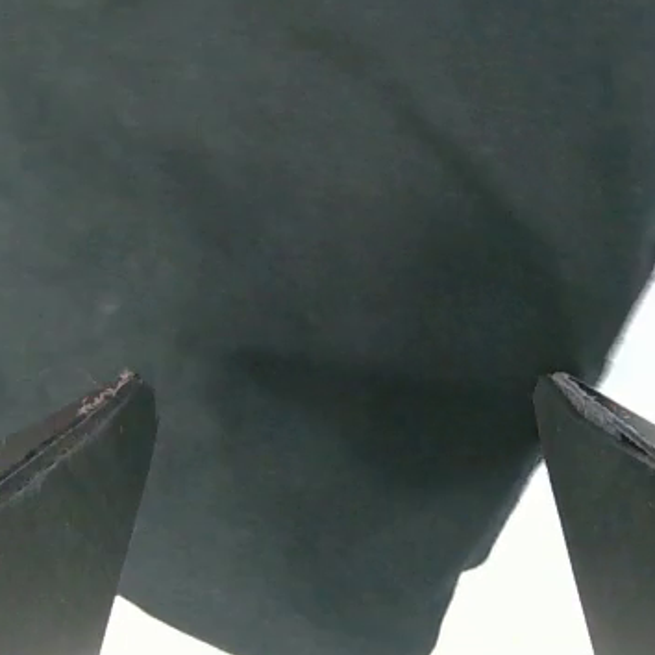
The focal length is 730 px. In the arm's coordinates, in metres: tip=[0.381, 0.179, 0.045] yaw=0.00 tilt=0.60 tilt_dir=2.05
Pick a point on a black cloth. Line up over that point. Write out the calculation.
Black cloth: at (328, 139)
Going straight down, the gripper lands at: (358, 370)
Error right in the image ≈ -0.007 m
Error up in the image ≈ 0.049 m
Image right, in the arm's axes = (cos(yaw), sin(yaw)) = (cos(0.00), sin(0.00)) = (1.000, 0.000)
Image up, in the arm's axes = (-sin(yaw), cos(yaw)) = (0.000, 1.000)
Move = error right × image right + error up × image up = -0.007 × (1.000, 0.000) + 0.049 × (0.000, 1.000) = (-0.007, 0.049) m
Goal = tip + move = (0.381, 0.179) + (-0.007, 0.049) = (0.374, 0.228) m
Length of the move = √((-0.007)² + 0.049²) = 0.049 m
Lined up already (within 0.02 m)? 0.049 ≥ 0.02, so no
